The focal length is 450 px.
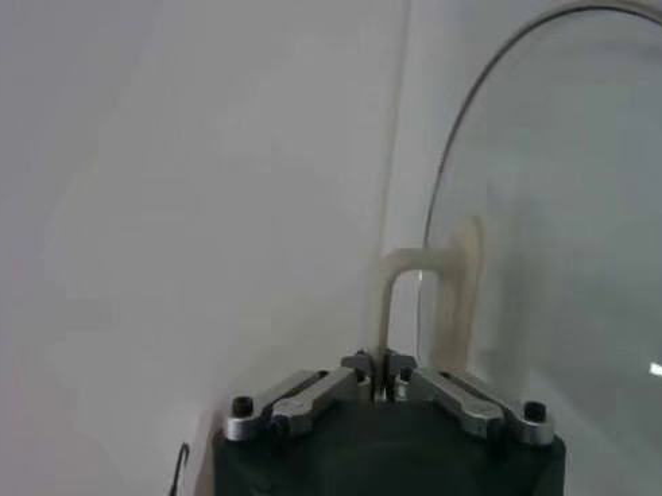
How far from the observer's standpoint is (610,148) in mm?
152

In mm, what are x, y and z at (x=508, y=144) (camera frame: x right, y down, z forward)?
(92, -53, 223)

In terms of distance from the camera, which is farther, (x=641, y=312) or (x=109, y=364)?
(x=109, y=364)

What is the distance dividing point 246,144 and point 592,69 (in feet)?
1.267

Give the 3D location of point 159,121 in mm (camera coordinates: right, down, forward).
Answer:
(-180, -133, 480)

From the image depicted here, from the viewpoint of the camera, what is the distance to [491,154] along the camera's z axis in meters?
0.241

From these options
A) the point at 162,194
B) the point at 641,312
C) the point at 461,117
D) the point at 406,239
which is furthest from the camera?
the point at 162,194

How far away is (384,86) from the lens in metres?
0.488

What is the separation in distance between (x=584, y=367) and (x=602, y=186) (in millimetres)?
68

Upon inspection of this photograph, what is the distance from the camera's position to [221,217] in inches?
20.31

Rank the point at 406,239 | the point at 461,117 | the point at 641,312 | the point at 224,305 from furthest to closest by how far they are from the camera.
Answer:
the point at 224,305
the point at 406,239
the point at 461,117
the point at 641,312

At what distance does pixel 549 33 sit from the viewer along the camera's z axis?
0.630 ft

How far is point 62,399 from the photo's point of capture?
564 mm

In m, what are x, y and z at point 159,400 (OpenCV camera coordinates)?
(-0.218, 0.196, 0.578)

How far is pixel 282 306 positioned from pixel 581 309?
1.390ft

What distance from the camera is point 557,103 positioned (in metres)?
0.184

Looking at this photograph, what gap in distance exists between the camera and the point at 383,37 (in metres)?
0.473

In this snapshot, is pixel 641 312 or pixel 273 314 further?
pixel 273 314

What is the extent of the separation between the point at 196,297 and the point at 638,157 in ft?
1.600

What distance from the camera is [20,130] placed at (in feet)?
1.533

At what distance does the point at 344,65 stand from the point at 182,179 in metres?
0.217

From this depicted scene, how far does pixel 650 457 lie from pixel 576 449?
3.4cm

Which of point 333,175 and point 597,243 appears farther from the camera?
point 333,175
